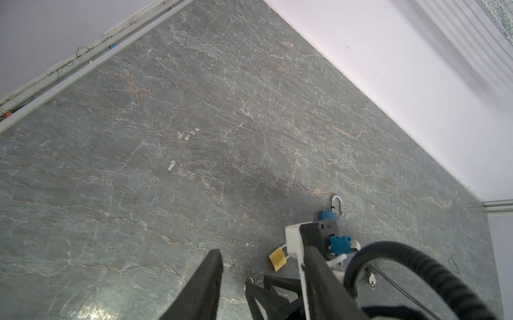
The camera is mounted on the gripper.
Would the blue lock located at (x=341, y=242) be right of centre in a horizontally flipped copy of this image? no
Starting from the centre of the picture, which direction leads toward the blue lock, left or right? right
